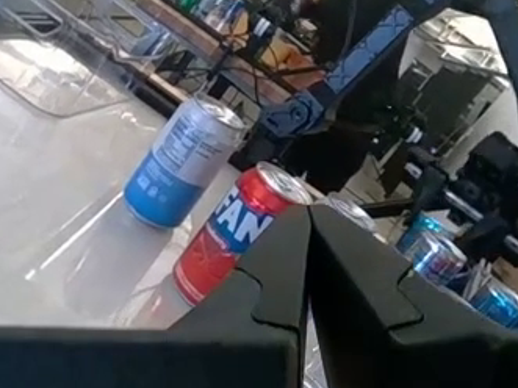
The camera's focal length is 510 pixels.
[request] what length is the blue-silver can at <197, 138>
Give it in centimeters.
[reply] 12.6 cm
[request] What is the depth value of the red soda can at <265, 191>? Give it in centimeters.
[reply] 38.0 cm
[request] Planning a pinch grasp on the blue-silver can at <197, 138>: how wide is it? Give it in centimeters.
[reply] 6.1 cm
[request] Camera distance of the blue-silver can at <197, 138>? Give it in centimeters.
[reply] 45.1 cm
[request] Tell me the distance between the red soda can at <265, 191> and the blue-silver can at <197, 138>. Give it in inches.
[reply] 4.0 in
